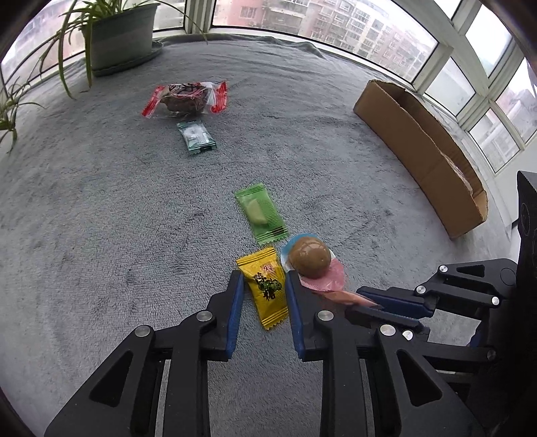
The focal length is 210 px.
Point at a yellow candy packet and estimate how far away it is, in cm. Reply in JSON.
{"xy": [261, 269], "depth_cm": 12.6}
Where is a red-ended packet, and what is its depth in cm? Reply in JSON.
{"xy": [185, 101], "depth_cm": 16.4}
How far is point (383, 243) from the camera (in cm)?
16.7
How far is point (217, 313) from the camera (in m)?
0.084
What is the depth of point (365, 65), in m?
0.477
